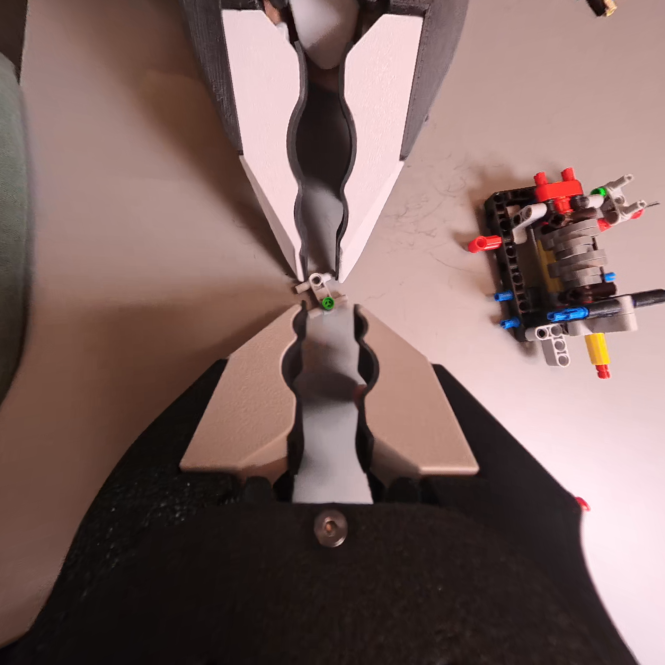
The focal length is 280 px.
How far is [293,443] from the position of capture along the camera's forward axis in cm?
7.2

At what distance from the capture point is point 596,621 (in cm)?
4.3

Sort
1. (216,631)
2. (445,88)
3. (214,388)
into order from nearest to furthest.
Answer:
(216,631), (214,388), (445,88)

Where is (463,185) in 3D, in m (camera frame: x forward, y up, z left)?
(0.174, 0.092, -0.082)

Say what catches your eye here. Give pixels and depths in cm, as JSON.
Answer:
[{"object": "green pin", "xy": [327, 303], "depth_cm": 15.4}, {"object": "model", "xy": [561, 259], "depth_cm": 14.7}]

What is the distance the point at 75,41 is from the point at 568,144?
1.044 feet

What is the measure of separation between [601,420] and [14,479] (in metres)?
0.321

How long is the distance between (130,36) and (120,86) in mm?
36

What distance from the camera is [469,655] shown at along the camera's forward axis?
37 mm

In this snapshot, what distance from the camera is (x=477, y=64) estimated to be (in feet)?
0.602

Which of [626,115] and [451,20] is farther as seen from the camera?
[626,115]

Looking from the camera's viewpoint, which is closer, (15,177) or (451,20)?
(451,20)

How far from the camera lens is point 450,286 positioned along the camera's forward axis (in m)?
0.167

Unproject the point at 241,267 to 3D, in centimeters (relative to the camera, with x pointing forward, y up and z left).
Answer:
(16.3, 3.8, 5.3)

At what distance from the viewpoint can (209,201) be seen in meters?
0.167

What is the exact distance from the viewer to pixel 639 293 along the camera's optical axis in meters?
0.129

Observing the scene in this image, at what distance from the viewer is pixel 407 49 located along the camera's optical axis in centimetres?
9.6

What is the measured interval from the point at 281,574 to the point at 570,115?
11.00 inches
